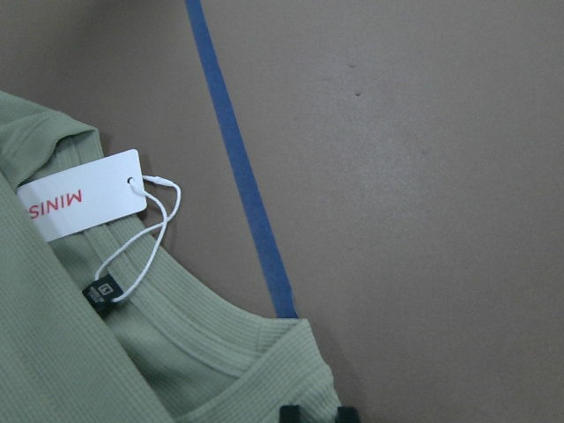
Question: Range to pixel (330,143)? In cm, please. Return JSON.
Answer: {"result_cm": 21.2}

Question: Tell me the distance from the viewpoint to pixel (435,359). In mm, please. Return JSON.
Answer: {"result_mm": 162}

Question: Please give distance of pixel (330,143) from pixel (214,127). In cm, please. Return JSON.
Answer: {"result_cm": 6.6}

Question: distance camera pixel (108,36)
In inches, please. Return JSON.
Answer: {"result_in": 10.7}

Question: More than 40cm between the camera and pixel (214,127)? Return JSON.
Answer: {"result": false}

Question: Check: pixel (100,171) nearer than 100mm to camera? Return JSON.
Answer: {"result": false}

